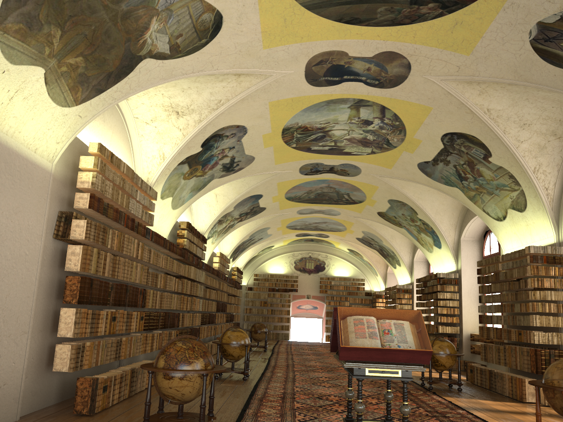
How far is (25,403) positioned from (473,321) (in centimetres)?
1670

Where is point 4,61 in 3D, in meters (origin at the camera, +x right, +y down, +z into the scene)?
(-3.65, -2.09, 6.41)

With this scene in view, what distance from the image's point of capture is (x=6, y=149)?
23.1ft

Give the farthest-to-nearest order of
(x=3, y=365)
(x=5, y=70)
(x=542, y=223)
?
(x=542, y=223) > (x=3, y=365) > (x=5, y=70)

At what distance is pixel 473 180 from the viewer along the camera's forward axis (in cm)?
1506

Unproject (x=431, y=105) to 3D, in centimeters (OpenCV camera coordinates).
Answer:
(383, -293, 1240)

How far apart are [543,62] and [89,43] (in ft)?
26.6

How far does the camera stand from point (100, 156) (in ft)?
30.3

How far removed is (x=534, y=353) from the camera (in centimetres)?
1187

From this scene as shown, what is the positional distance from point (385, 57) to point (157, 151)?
20.2ft

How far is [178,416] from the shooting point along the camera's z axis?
23.6 feet

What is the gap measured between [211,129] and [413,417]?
8363 millimetres

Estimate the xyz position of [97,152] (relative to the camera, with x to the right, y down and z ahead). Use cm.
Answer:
(-339, -126, 897)

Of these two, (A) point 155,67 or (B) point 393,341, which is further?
(A) point 155,67

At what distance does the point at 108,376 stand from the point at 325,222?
21.6 meters

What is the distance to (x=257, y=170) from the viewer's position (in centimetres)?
1785

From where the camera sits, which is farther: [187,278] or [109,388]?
[187,278]

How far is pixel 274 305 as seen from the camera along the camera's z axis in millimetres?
36661

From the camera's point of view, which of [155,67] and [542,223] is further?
[542,223]

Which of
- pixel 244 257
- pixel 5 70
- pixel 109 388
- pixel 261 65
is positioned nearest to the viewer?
pixel 5 70

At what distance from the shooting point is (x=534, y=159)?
12.4 metres

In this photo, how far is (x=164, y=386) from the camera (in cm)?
696

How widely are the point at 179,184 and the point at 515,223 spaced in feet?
33.2
